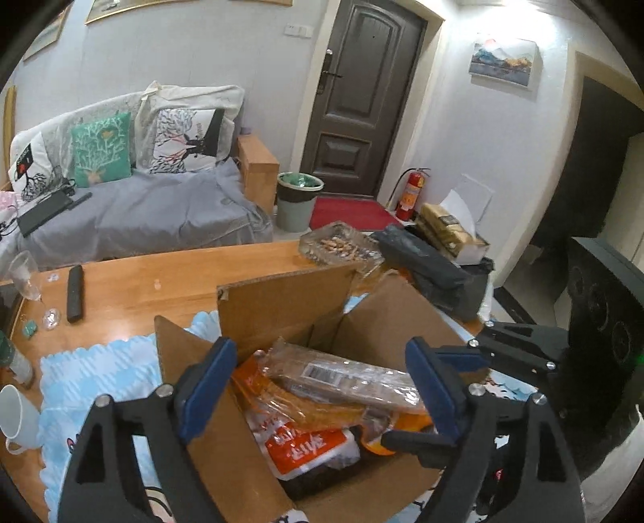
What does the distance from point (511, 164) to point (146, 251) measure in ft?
6.71

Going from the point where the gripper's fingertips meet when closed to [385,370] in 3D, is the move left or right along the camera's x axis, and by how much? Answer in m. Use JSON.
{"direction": "right", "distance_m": 0.056}

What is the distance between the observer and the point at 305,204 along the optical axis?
139.7 centimetres

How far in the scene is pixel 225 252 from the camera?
0.48 meters

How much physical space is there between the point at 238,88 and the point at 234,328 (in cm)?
143.6

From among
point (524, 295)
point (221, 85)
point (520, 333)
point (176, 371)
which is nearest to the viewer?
point (176, 371)

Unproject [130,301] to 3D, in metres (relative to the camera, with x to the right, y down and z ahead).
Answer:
(-0.325, 0.049, 0.326)

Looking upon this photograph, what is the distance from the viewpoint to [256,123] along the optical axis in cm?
129.6

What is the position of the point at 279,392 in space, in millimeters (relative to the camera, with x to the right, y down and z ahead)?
(-34, 97, 182)

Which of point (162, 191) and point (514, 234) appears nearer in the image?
point (162, 191)

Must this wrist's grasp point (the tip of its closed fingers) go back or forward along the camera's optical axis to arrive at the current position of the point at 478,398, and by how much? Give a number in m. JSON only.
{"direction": "back", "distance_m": 0.064}

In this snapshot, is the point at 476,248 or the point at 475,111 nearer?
the point at 476,248

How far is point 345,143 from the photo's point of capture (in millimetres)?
1849

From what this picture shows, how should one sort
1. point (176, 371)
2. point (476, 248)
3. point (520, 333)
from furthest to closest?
point (476, 248)
point (520, 333)
point (176, 371)

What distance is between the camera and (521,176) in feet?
3.66

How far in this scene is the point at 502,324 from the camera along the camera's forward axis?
15.8 cm

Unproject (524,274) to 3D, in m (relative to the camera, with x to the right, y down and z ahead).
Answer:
(2.187, 0.018, 1.989)

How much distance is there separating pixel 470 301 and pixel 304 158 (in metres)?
1.75

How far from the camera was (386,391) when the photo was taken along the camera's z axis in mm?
179

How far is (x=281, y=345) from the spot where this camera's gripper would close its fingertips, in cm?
11.1

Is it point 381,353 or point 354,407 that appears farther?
point 381,353

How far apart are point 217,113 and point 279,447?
4.672 ft

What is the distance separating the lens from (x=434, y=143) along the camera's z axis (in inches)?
67.20

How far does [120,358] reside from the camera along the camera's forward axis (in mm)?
246

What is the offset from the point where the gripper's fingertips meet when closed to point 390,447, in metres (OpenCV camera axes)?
(0.038, 0.061, -0.024)

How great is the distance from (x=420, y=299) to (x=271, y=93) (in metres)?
1.54

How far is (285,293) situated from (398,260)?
13.20 inches
